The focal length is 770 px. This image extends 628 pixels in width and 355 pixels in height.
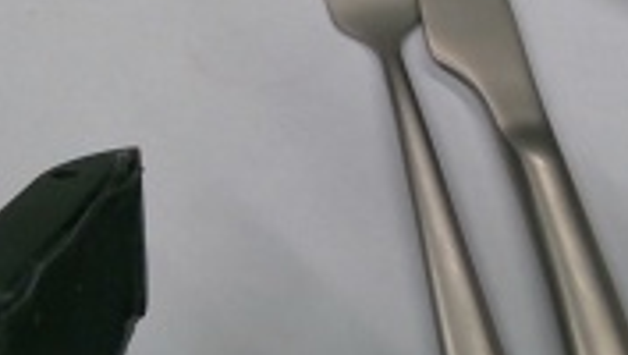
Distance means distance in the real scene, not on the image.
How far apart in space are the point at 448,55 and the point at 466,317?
0.205 ft

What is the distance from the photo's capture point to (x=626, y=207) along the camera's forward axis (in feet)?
0.477

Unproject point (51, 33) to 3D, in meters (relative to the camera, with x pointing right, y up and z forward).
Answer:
(-0.063, 0.035, 0.188)

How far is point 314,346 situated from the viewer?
0.447 feet

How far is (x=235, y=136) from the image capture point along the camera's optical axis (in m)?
0.164

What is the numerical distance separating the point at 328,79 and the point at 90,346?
0.113 meters

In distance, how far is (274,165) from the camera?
159mm

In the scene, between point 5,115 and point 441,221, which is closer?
point 441,221

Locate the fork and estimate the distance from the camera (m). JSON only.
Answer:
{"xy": [406, 136], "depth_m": 0.159}

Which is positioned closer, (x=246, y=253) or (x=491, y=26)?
(x=246, y=253)

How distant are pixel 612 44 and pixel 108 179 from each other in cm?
13.3

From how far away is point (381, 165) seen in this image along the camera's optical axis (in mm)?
157

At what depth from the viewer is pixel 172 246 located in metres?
0.151

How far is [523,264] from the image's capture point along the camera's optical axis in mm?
141

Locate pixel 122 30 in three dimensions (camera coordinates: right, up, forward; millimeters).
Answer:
(-46, 36, 186)

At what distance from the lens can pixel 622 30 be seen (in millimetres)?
171

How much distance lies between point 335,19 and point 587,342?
9.2 centimetres
